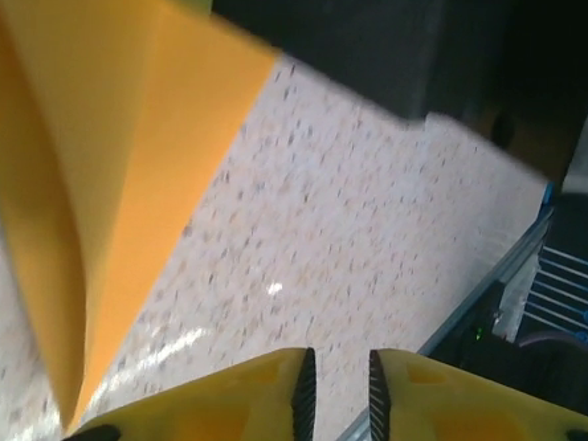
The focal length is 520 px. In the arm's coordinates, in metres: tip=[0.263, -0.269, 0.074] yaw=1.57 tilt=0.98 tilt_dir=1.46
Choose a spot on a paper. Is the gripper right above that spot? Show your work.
Paper: pixel (113, 94)
Where the gripper would land: (121, 244)
Error right in the picture ~ 0.007 m
Error up in the picture ~ 0.037 m
Picture right, in the arm's axes = (cos(yaw), sin(yaw)) = (cos(1.57), sin(1.57)) = (0.001, 1.000)
Picture up, in the arm's axes = (-sin(yaw), cos(yaw)) = (-1.000, 0.001)
Move = error right * picture right + error up * picture up = 0.007 * (0.001, 1.000) + 0.037 * (-1.000, 0.001) = (-0.037, 0.007) m
Target = tip + move = (0.263, -0.269) + (-0.037, 0.007) = (0.226, -0.262) m
Distance to move = sqrt((-0.037)**2 + 0.007**2) = 0.038 m
Lined up (within 0.02 m)? 0.038 >= 0.02, so no
